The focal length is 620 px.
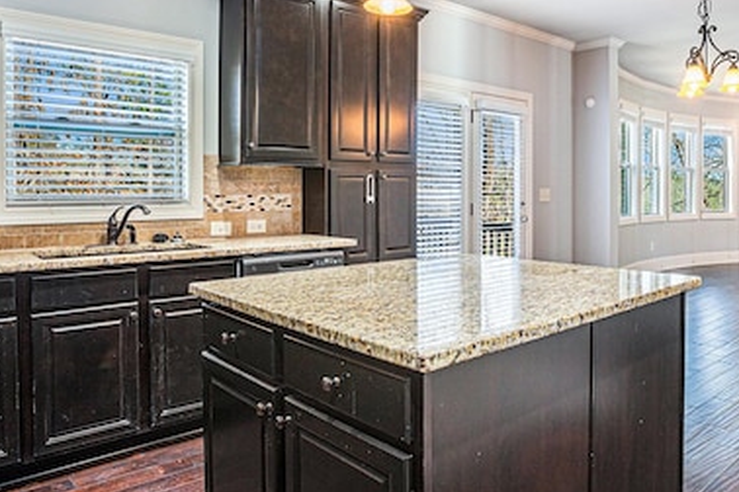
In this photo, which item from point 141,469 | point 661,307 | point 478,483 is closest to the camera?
point 478,483

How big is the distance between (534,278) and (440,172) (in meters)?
3.08

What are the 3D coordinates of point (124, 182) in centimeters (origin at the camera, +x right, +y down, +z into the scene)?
(-135, -37, 371)

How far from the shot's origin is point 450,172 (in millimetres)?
5231

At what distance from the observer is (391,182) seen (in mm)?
4381

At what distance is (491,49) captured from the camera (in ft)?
18.0

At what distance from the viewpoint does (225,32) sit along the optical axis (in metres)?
3.87

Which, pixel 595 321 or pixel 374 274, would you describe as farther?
pixel 374 274

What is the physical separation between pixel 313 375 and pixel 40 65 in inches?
105

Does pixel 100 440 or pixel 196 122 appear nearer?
pixel 100 440

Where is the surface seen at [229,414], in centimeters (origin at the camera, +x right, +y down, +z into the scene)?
(-42, 52, 206)

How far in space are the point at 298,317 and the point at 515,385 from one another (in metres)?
0.58

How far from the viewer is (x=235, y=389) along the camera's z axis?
6.60 ft

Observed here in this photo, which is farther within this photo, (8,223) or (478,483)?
(8,223)

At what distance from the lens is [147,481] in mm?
2973

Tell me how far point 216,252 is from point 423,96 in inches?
94.9

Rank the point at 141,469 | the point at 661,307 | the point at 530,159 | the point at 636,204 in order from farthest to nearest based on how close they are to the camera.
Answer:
the point at 636,204, the point at 530,159, the point at 141,469, the point at 661,307

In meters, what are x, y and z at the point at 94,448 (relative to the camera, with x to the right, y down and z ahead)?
(-1.24, 0.92, 3.17)

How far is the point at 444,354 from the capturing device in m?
1.29

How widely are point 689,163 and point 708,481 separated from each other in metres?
8.02

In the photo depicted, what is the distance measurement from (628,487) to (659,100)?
8263 millimetres

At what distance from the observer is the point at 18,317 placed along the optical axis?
2895mm

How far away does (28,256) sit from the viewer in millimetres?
3124
